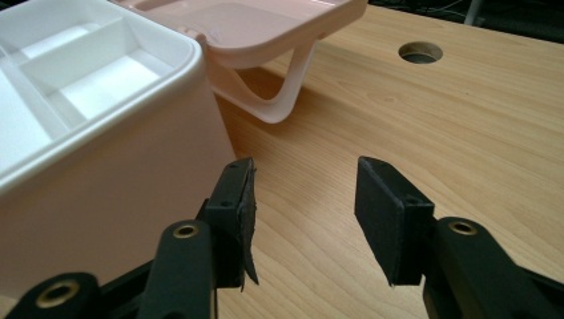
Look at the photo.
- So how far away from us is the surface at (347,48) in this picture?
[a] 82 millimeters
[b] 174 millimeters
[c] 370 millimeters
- [c]
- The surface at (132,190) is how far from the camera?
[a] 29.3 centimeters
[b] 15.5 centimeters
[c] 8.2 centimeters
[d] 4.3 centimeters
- [b]
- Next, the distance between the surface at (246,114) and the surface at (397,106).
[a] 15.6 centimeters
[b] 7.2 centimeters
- [a]
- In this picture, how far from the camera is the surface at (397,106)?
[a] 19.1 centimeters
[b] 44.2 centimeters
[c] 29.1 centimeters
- [c]
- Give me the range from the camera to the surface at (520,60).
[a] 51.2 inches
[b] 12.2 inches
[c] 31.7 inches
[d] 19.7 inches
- [b]
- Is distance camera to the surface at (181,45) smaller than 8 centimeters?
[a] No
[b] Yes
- [a]
